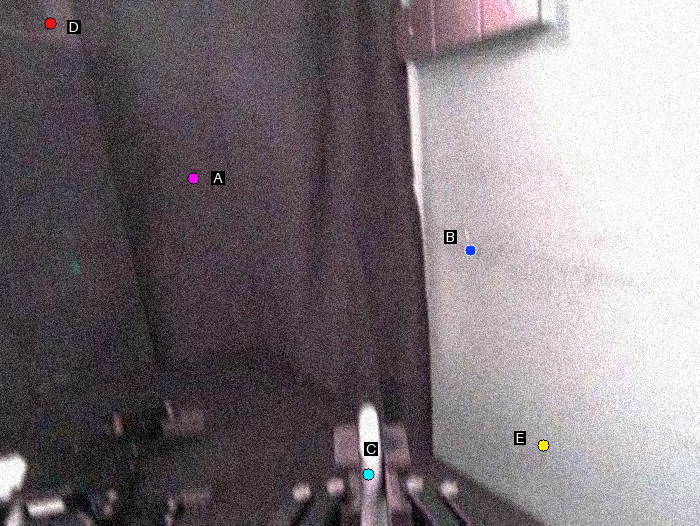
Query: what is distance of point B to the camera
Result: About 81.5 centimetres.
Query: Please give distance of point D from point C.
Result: About 74.0 centimetres.
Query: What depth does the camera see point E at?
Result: About 79.3 centimetres.
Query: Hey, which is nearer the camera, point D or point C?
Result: Point C.
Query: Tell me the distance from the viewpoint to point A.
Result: About 75.6 centimetres.
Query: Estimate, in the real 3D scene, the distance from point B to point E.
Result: About 33.2 centimetres.
